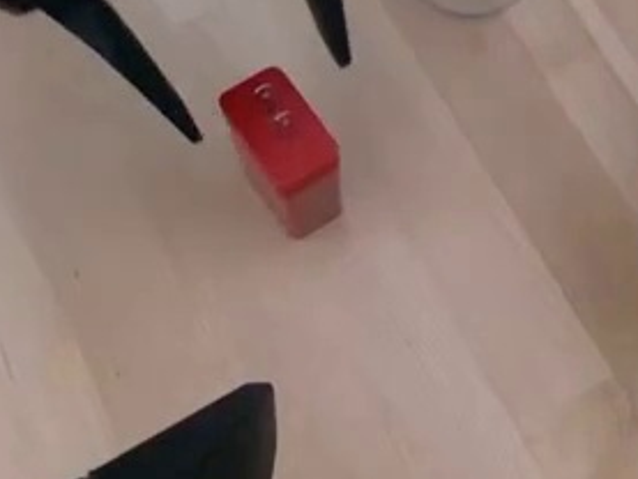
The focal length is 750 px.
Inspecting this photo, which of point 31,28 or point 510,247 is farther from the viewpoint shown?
point 31,28

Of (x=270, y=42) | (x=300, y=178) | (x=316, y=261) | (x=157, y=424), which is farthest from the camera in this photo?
(x=270, y=42)

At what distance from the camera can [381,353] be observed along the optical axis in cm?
30.4

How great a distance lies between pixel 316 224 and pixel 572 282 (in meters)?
0.112

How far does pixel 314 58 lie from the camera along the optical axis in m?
0.357

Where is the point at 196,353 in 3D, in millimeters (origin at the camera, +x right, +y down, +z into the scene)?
(-48, 46, 309)

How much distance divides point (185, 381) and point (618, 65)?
9.59 inches

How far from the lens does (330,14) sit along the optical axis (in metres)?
0.268

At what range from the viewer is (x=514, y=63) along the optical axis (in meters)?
0.350

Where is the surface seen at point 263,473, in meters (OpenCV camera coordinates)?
(-0.007, 0.031, 0.100)

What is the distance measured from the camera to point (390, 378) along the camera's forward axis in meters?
0.300

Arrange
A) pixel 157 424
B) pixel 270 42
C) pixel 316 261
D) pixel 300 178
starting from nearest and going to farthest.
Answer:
pixel 300 178, pixel 157 424, pixel 316 261, pixel 270 42

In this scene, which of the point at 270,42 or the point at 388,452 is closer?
the point at 388,452

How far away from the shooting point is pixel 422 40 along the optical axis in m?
0.357

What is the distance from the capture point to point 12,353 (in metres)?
0.314

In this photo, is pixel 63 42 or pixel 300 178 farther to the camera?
pixel 63 42

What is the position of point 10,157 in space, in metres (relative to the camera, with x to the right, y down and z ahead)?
(-0.132, -0.035, 0.347)

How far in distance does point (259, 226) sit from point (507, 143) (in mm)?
117

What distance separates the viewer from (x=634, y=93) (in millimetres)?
341

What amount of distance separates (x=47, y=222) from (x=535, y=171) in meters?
0.212

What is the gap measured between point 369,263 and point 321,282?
22 millimetres

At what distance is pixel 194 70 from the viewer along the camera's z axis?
358mm

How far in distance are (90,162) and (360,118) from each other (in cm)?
11.9
